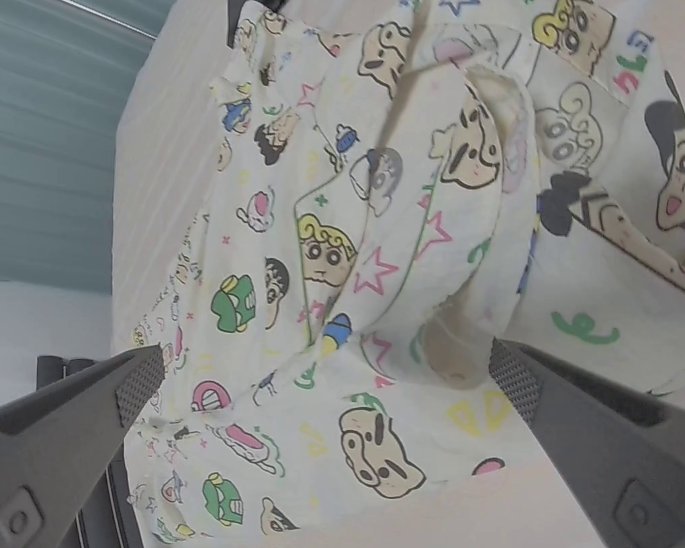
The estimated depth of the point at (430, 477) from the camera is 14.5 centimetres.
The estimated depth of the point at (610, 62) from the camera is 9.3 centimetres.
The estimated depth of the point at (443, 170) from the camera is 15.9 centimetres.
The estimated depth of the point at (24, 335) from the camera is 153.8 centimetres.
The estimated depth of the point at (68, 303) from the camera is 187.0 centimetres.
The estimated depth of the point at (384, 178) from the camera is 19.6 centimetres.
